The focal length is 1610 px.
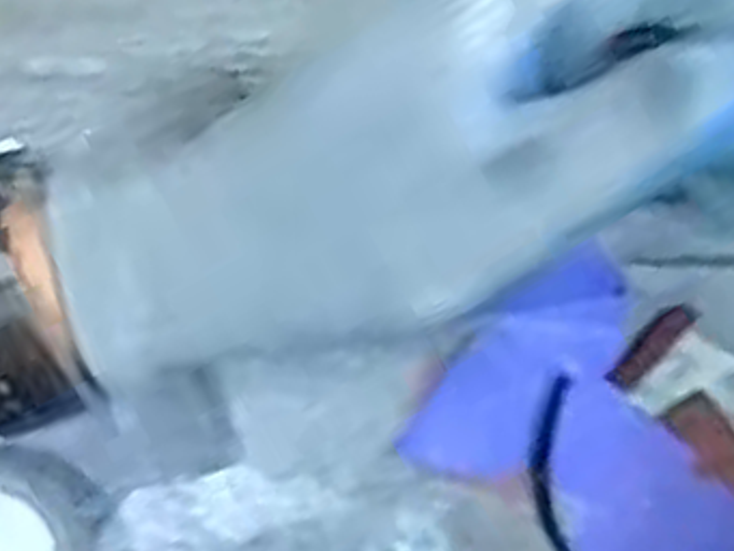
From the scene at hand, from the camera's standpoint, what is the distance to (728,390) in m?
0.783

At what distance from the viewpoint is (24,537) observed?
72.8 cm

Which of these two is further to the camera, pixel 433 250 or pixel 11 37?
pixel 11 37

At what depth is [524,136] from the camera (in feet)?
1.024

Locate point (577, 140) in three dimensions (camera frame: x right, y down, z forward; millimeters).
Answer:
(41, -26, 314)

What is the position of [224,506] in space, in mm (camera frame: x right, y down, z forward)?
(-68, 111, 766)

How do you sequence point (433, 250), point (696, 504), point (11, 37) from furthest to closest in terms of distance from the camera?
point (696, 504) → point (11, 37) → point (433, 250)

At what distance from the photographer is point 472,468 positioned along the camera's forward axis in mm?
768

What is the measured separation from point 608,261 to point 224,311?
1.538 ft

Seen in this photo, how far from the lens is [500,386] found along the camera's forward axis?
0.770m

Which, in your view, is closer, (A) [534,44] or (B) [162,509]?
(A) [534,44]

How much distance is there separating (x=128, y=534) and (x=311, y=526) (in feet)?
0.285

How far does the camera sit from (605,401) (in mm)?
744

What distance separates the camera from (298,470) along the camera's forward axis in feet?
2.530

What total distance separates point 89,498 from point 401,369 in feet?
0.528

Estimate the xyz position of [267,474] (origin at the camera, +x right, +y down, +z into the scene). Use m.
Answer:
(-0.048, 0.096, 0.771)

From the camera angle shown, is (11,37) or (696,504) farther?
(696,504)

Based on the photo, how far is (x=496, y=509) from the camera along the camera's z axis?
2.505 ft

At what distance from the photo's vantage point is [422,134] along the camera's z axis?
0.308m

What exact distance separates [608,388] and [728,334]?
0.081m

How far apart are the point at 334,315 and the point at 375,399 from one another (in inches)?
17.97

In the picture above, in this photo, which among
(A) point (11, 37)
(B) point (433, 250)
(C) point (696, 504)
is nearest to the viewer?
(B) point (433, 250)

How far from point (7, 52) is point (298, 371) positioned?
261 mm
